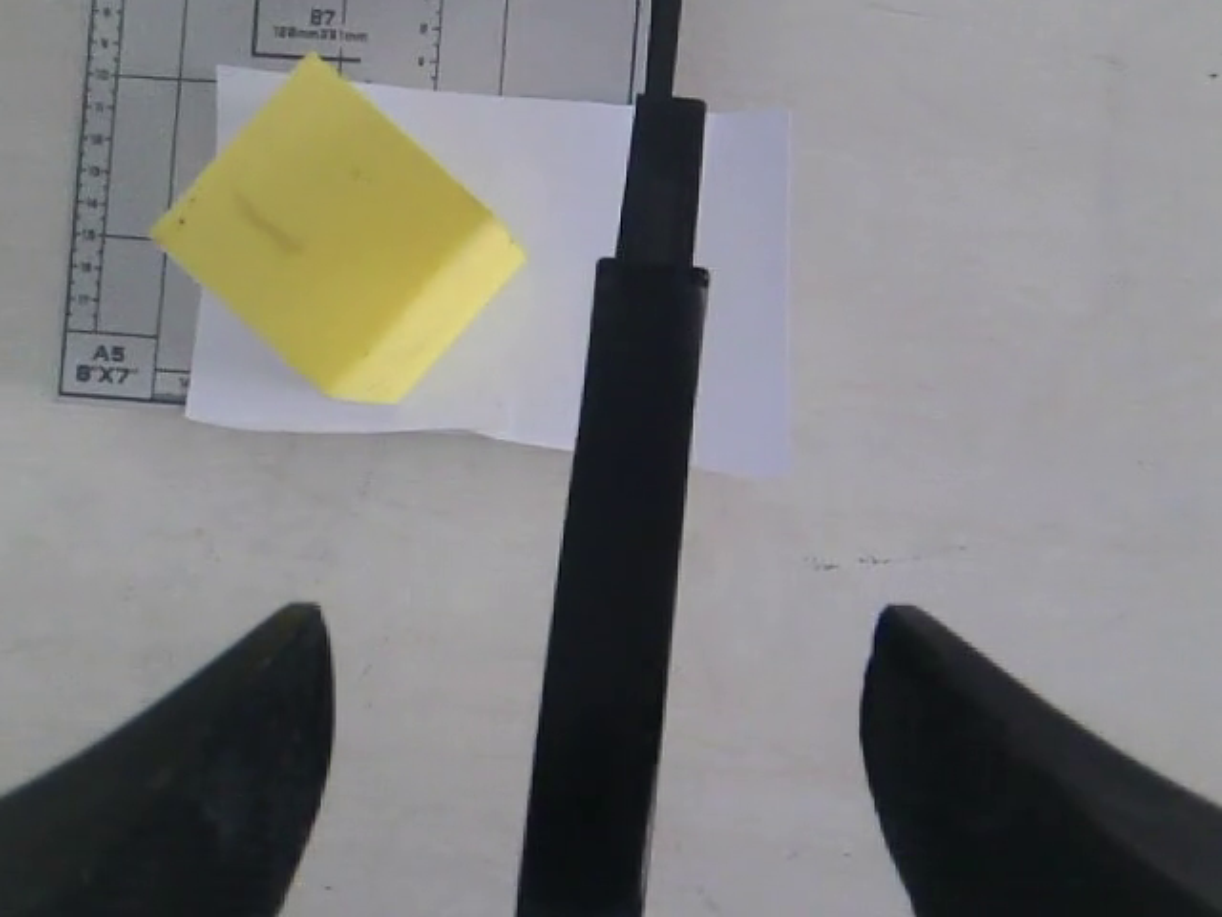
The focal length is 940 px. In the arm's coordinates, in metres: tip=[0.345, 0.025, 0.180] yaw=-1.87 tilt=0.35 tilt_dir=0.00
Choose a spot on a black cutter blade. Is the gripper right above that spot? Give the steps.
Black cutter blade: pixel (631, 575)
Going straight down, the gripper lands at: (613, 638)
Offset right in the picture ≈ 0.003 m
Offset up in the picture ≈ 0.008 m
Picture right, in the arm's axes = (cos(yaw), sin(yaw)) = (cos(-1.87), sin(-1.87)) = (-0.295, -0.956)
Picture up, in the arm's axes = (-sin(yaw), cos(yaw)) = (0.956, -0.295)
Move = offset right × picture right + offset up × picture up = 0.003 × (-0.295, -0.956) + 0.008 × (0.956, -0.295) = (0.007, -0.005) m
Target = tip + move = (0.345, 0.025) + (0.007, -0.005) = (0.352, 0.020) m
Distance to move = √(0.007² + (-0.005)²) = 0.009 m
Lined up (within 0.02 m)? 0.009 < 0.02, so yes
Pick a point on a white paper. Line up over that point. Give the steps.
White paper: pixel (745, 287)
Going straight down, the gripper lands at: (613, 638)
Offset right in the picture ≈ 0.028 m
Offset up in the picture ≈ 0.069 m
Picture right, in the arm's axes = (cos(yaw), sin(yaw)) = (cos(-1.87), sin(-1.87)) = (-0.295, -0.956)
Picture up, in the arm's axes = (-sin(yaw), cos(yaw)) = (0.956, -0.295)
Move = offset right × picture right + offset up × picture up = 0.028 × (-0.295, -0.956) + 0.069 × (0.956, -0.295) = (0.058, -0.047) m
Target = tip + move = (0.345, 0.025) + (0.058, -0.047) = (0.403, -0.022) m
Distance to move = √(0.058² + (-0.047)²) = 0.075 m
Lined up before the move (within 0.02 m)? 0.075 ≥ 0.02, so no
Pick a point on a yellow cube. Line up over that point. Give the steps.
Yellow cube: pixel (335, 230)
Going straight down, the gripper lands at: (613, 638)
Offset right in the picture ≈ -0.074 m
Offset up in the picture ≈ 0.074 m
Picture right, in the arm's axes = (cos(yaw), sin(yaw)) = (cos(-1.87), sin(-1.87)) = (-0.295, -0.956)
Picture up, in the arm's axes = (-sin(yaw), cos(yaw)) = (0.956, -0.295)
Move = offset right × picture right + offset up × picture up = -0.074 × (-0.295, -0.956) + 0.074 × (0.956, -0.295) = (0.093, 0.049) m
Target = tip + move = (0.345, 0.025) + (0.093, 0.049) = (0.438, 0.074) m
Distance to move = √(0.093² + 0.049²) = 0.105 m
Lined up before the move (within 0.02 m)? 0.105 ≥ 0.02, so no
